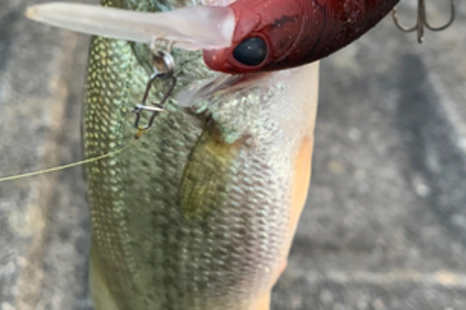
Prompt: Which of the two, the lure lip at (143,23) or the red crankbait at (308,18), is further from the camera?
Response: The red crankbait is farther.

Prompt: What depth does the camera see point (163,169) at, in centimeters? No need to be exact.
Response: It's roughly 24 centimeters from the lens.

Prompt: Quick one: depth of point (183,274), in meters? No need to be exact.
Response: Its depth is about 0.26 meters.

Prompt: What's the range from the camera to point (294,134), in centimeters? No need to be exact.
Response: Roughly 25 centimeters from the viewpoint.

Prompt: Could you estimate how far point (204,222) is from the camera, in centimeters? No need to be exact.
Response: It's 25 centimeters away.

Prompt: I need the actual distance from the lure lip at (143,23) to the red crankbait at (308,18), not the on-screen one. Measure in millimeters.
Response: Straight line: 44 millimeters.

